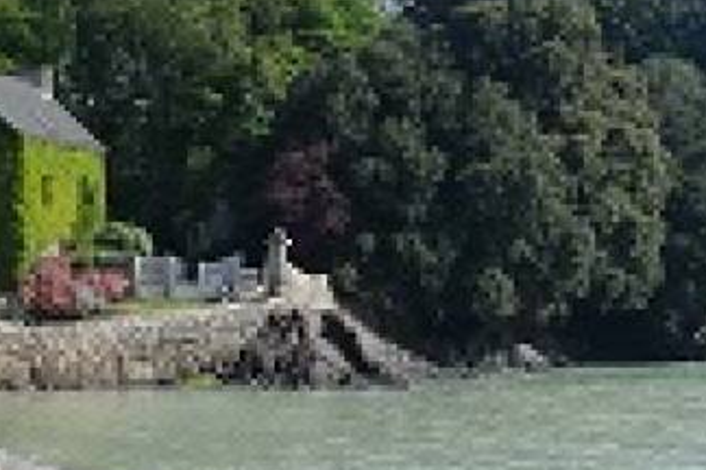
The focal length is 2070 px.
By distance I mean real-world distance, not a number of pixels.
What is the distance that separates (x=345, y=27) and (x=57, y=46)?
10933 mm

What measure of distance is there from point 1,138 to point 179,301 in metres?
7.26

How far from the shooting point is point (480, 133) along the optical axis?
7053cm

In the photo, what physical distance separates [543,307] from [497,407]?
23042mm

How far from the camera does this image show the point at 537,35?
246 ft

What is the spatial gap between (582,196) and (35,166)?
22.0 metres

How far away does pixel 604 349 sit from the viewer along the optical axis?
252ft

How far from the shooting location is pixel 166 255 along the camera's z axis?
225ft

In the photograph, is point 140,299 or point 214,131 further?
point 214,131

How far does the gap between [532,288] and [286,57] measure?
1196cm

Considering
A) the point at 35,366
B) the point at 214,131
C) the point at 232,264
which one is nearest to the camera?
the point at 35,366

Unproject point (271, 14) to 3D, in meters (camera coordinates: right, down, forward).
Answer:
(-2.97, -8.00, 75.36)

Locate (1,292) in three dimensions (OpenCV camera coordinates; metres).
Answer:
(-10.09, 1.65, 58.91)

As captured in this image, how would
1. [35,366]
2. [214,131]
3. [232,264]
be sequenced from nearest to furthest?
[35,366] < [232,264] < [214,131]

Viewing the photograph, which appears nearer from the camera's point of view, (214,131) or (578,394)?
(578,394)

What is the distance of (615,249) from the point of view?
74.7m

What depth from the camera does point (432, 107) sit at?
70.6 m

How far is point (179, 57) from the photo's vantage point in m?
71.7

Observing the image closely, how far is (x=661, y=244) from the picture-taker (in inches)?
3052

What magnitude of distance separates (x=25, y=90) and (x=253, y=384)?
14.8 m

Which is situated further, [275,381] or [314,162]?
[314,162]

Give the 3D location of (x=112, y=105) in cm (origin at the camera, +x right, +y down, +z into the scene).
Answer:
(-842, -453, 7231)

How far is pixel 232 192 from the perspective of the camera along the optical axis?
70.7 meters
